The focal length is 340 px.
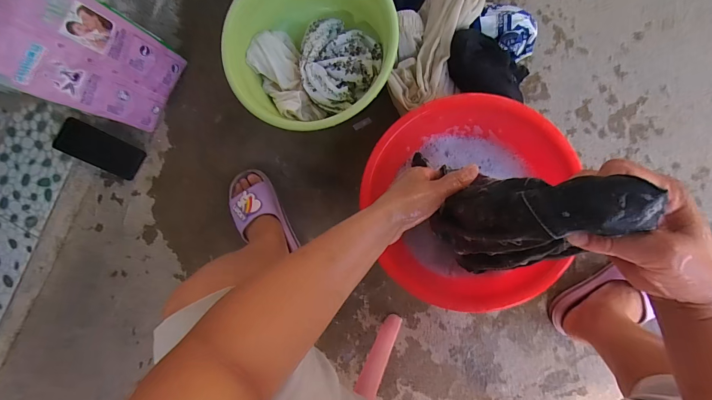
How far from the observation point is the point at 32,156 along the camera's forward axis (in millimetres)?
762

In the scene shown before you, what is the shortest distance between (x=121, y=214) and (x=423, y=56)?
744mm

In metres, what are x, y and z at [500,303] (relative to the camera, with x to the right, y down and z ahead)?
(0.240, 0.172, 0.569)

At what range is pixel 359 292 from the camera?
72.9 centimetres

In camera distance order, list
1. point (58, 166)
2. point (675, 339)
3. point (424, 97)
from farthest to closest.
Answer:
point (58, 166), point (424, 97), point (675, 339)

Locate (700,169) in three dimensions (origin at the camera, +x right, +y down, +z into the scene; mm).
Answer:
(652, -57, 650)

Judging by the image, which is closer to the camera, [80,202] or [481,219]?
[481,219]

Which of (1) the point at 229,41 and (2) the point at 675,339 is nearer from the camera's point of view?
(2) the point at 675,339

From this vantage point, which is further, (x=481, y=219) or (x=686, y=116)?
(x=686, y=116)

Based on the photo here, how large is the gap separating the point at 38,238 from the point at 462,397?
0.947m

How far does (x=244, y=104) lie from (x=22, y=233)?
0.574 metres

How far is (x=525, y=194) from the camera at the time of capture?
262 millimetres

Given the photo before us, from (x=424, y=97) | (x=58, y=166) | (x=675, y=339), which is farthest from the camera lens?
(x=58, y=166)

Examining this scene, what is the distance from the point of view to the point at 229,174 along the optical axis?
80.4cm

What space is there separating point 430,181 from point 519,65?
0.478m

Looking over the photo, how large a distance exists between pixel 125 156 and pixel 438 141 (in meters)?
0.698

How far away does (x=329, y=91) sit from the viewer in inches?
26.32

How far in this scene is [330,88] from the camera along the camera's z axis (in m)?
0.667

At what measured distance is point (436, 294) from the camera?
1.901ft

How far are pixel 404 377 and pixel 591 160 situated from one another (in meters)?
0.569

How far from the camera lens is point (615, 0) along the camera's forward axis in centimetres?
68.4

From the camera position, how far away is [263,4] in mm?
699

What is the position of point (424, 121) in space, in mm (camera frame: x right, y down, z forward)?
(126, -145, 638)
